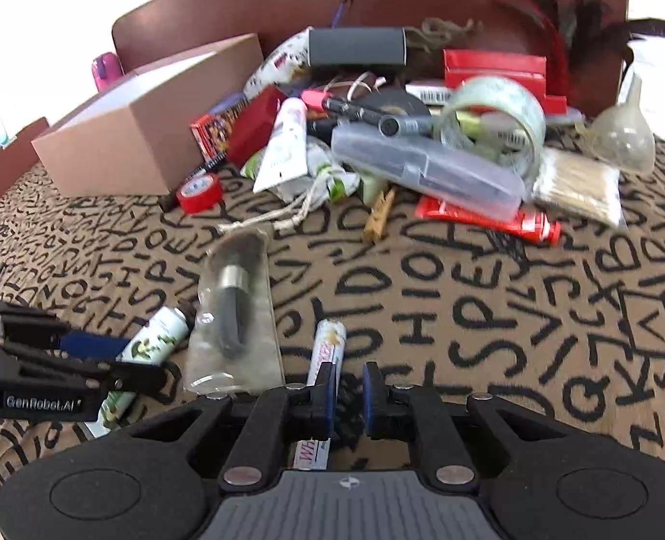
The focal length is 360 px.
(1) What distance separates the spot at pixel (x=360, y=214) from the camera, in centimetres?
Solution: 29.6cm
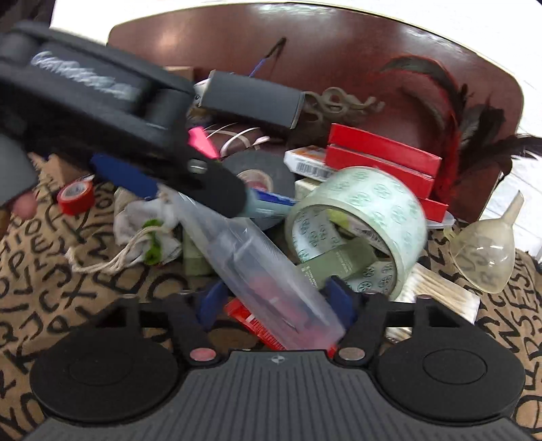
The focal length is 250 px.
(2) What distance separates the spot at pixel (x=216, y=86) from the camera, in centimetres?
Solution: 23.8cm
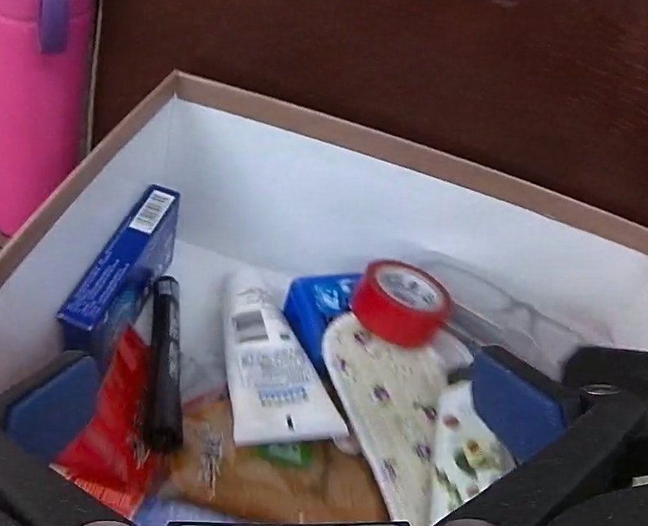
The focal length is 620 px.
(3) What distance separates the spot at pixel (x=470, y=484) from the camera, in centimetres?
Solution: 24.4cm
